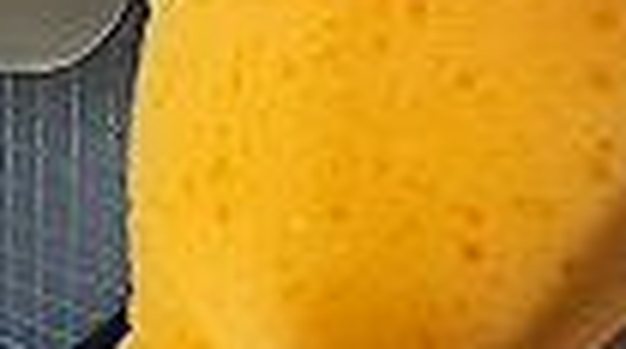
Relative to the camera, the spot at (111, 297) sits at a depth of 66.0 cm.
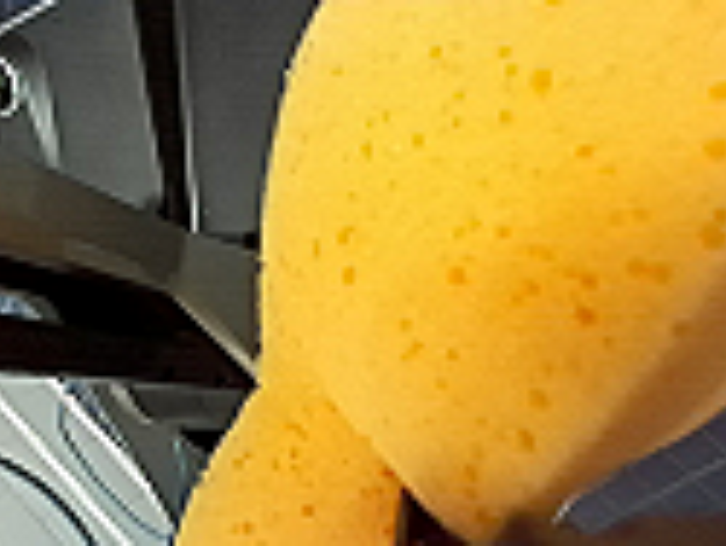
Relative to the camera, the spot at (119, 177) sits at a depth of 44.6 cm.
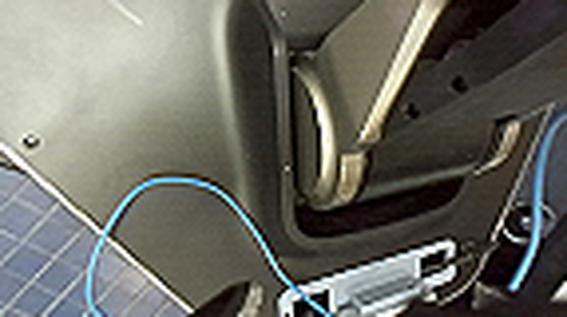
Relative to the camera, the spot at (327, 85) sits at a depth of 24.1 cm.
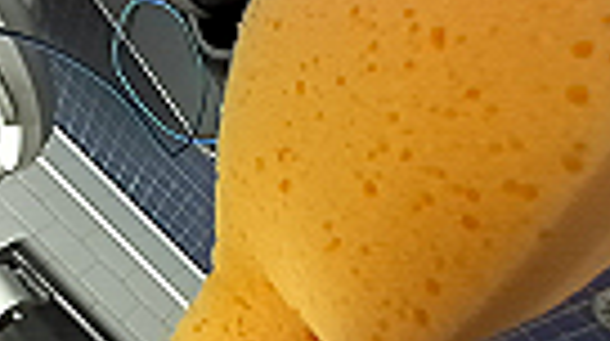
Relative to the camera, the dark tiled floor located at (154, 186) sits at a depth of 99.1 cm.
